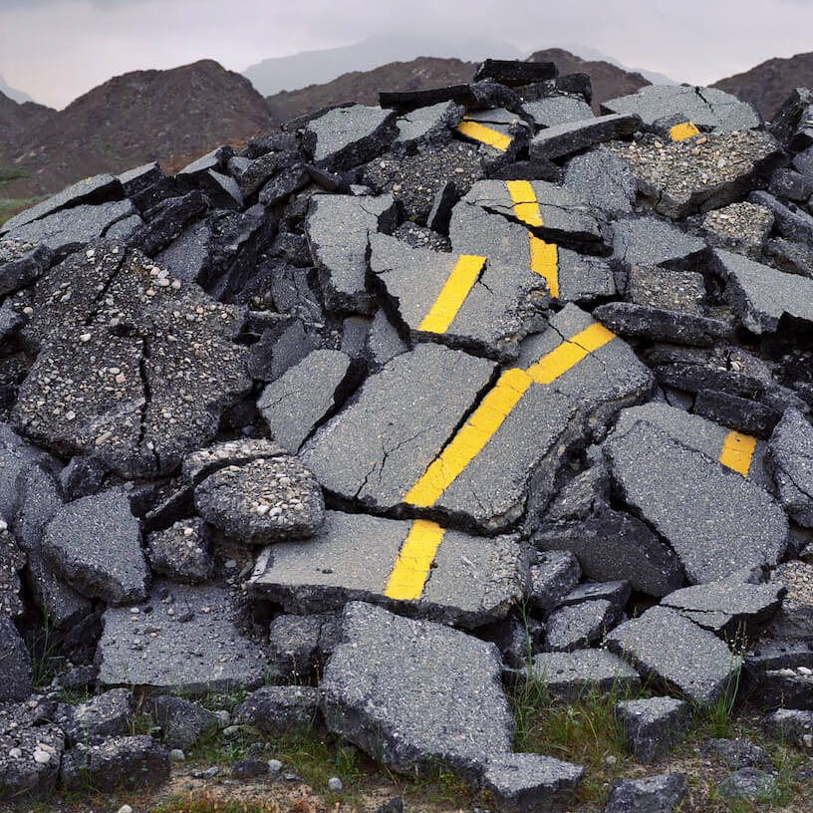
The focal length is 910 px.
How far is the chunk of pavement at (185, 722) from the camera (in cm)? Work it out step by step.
Edges: (153, 719), (217, 719)
Physical span ≈ 30.2 cm
Span in pixels = 217 - 153 = 64 px
Distance = focal length · physical span / span in pixels = 910 · 30.2 / 64 = 429.4 cm
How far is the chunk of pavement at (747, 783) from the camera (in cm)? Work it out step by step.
Edges: (718, 784), (777, 792)
Physical span ≈ 25.3 cm
Span in pixels = √((777 - 718)² + (792 - 784)²) = 60 px
Distance = focal length · physical span / span in pixels = 910 · 25.3 / 60 = 383.7 cm
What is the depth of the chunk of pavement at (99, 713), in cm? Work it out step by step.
Edges: (55, 720), (133, 704)
Physical span ≈ 36.6 cm
Span in pixels = √((133 - 55)² + (720 - 704)²) = 80 px
Distance = focal length · physical span / span in pixels = 910 · 36.6 / 80 = 416.3 cm
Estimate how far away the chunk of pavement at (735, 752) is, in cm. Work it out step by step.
Edges: (704, 754), (768, 754)
Physical span ≈ 29.3 cm
Span in pixels = 768 - 704 = 64 px
Distance = focal length · physical span / span in pixels = 910 · 29.3 / 64 = 416.6 cm
